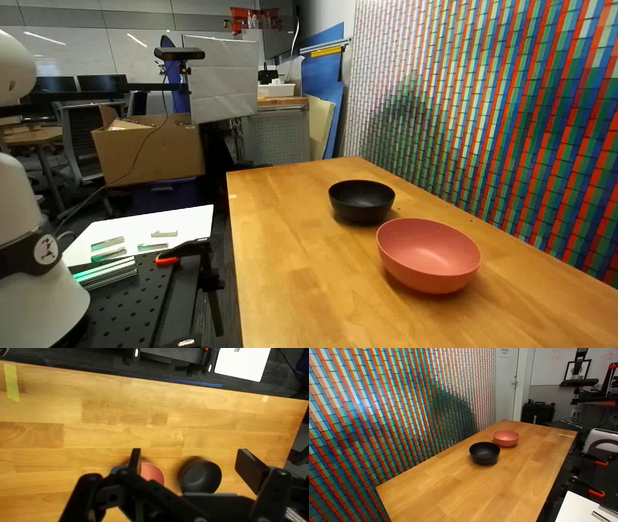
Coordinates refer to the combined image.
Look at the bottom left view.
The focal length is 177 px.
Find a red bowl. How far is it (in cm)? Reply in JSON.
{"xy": [152, 472], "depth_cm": 63.8}
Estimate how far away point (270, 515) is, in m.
0.071
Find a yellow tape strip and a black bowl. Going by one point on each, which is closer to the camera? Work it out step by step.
Yellow tape strip: pixel (11, 383), depth ≈ 44.0 cm
Black bowl: pixel (201, 477), depth ≈ 72.6 cm
Depths: 44.0 < 72.6
Closer: yellow tape strip
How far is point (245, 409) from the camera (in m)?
0.684
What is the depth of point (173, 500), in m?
0.082
